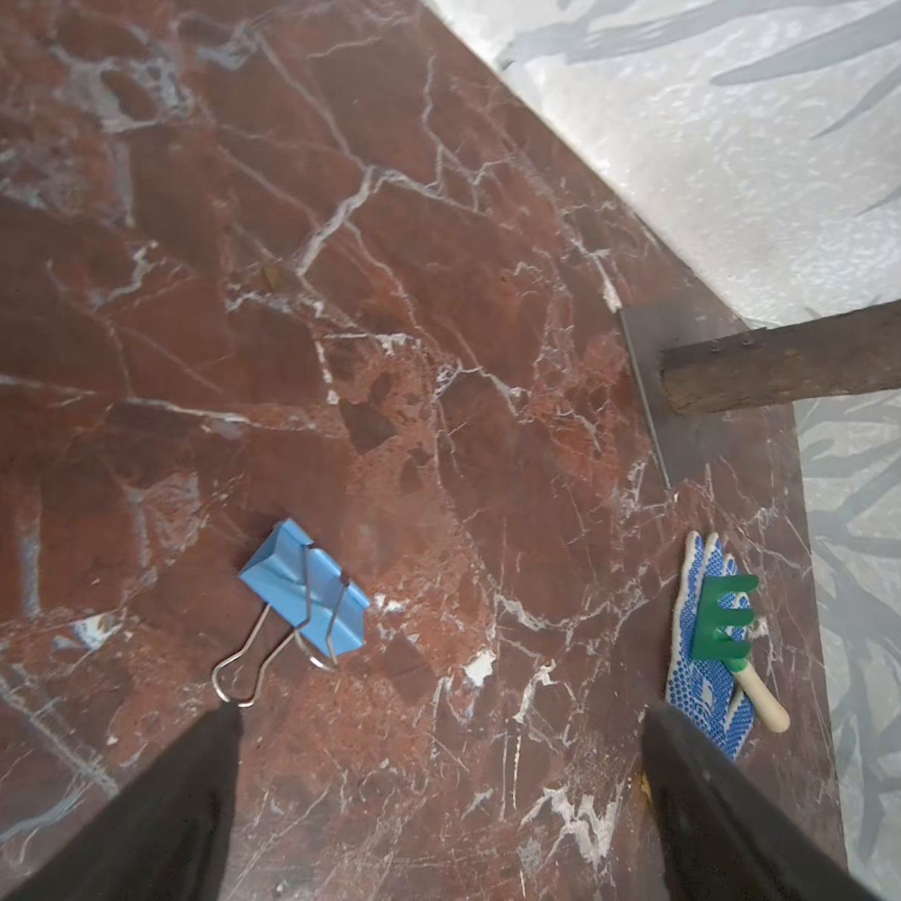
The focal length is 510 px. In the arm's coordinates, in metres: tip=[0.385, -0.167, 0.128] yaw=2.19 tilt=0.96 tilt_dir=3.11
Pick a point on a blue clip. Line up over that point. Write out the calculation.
Blue clip: pixel (306, 596)
Going straight down, the gripper lands at: (223, 659)
Offset right in the image ≈ 0.020 m
Offset up in the image ≈ 0.021 m
Image right, in the arm's axes = (cos(yaw), sin(yaw)) = (cos(2.19), sin(2.19)) = (-0.580, 0.814)
Image up, in the arm's axes = (-sin(yaw), cos(yaw)) = (-0.814, -0.580)
Move = offset right × image right + offset up × image up = 0.020 × (-0.580, 0.814) + 0.021 × (-0.814, -0.580) = (-0.029, 0.004) m
Goal = tip + move = (0.385, -0.167) + (-0.029, 0.004) = (0.356, -0.163) m
Length of the move = √((-0.029)² + 0.004²) = 0.029 m
Already lined up (within 0.02 m)? 0.029 ≥ 0.02, so no
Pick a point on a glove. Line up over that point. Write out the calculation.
Glove: pixel (701, 680)
Going straight down, the gripper lands at: (223, 659)
Offset right in the image ≈ 0.363 m
Offset up in the image ≈ -0.046 m
Image right, in the arm's axes = (cos(yaw), sin(yaw)) = (cos(2.19), sin(2.19)) = (-0.580, 0.814)
Image up, in the arm's axes = (-sin(yaw), cos(yaw)) = (-0.814, -0.580)
Move = offset right × image right + offset up × image up = 0.363 × (-0.580, 0.814) + (-0.046) × (-0.814, -0.580) = (-0.173, 0.322) m
Goal = tip + move = (0.385, -0.167) + (-0.173, 0.322) = (0.212, 0.155) m
Length of the move = √((-0.173)² + 0.322²) = 0.366 m
Already lined up (within 0.02 m)? 0.366 ≥ 0.02, so no
